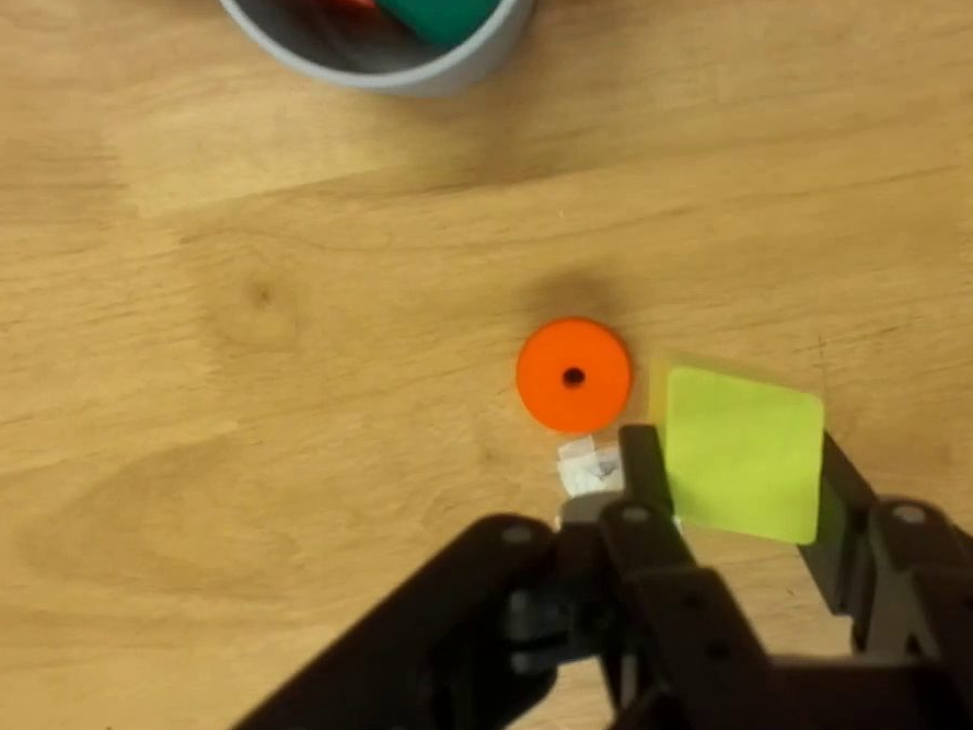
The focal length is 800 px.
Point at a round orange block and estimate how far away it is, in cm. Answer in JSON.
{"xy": [574, 396], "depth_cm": 26.2}
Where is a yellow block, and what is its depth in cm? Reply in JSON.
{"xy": [744, 455], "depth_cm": 14.7}
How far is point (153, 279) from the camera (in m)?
0.27
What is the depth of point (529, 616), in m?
0.12
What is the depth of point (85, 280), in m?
0.27
